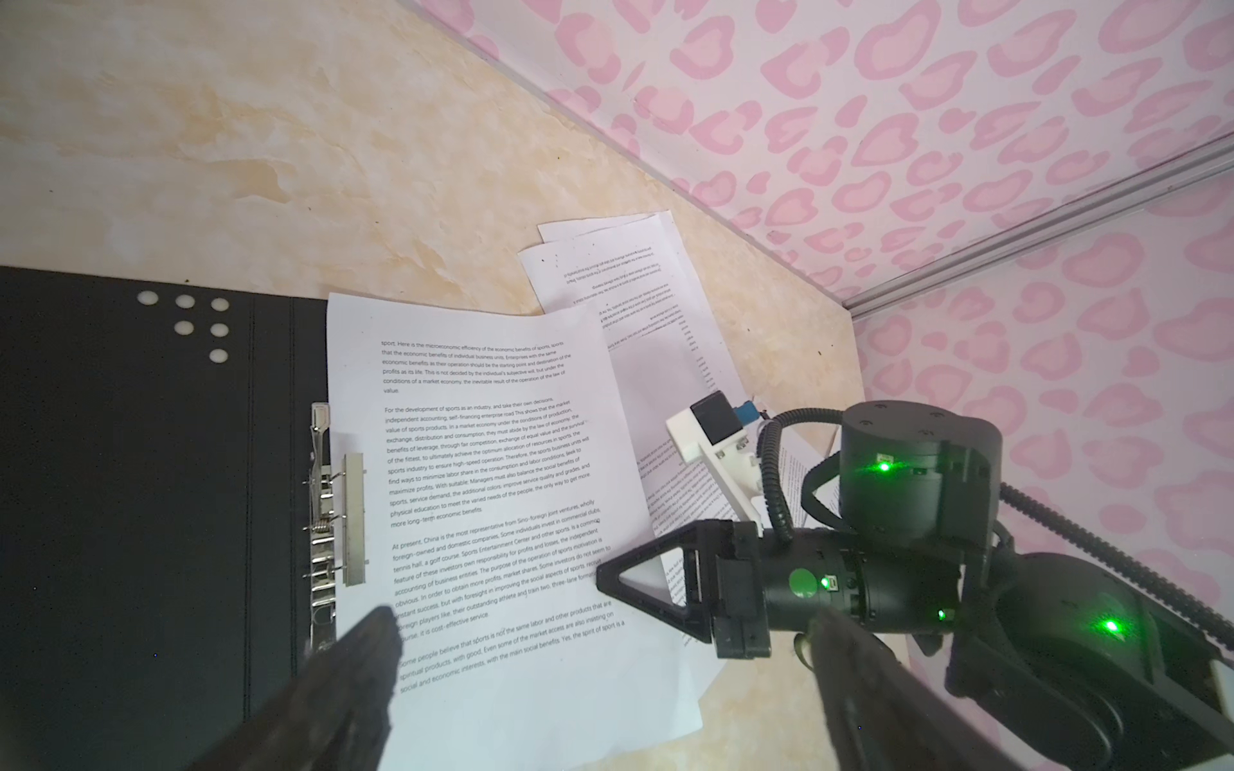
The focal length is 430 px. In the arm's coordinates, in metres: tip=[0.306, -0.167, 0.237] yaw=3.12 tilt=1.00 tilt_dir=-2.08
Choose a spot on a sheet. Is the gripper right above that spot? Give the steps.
Sheet: at (473, 403)
Where the gripper would land: (377, 590)
Error right in the image ~ 0.045 m
Error up in the image ~ 0.119 m
Image right, in the arm's axes = (cos(yaw), sin(yaw)) = (cos(3.12), sin(3.12)) = (-1.000, 0.022)
Image up, in the arm's axes = (-sin(yaw), cos(yaw)) = (-0.022, -1.000)
Move = error right * image right + error up * image up = 0.045 * (-1.000, 0.022) + 0.119 * (-0.022, -1.000) = (-0.048, -0.118) m
Target = tip + move = (0.306, -0.167) + (-0.048, -0.118) = (0.258, -0.285) m
Length of the move = sqrt((-0.048)**2 + (-0.118)**2) = 0.127 m
Lined up (within 0.02 m)? 0.127 >= 0.02, so no
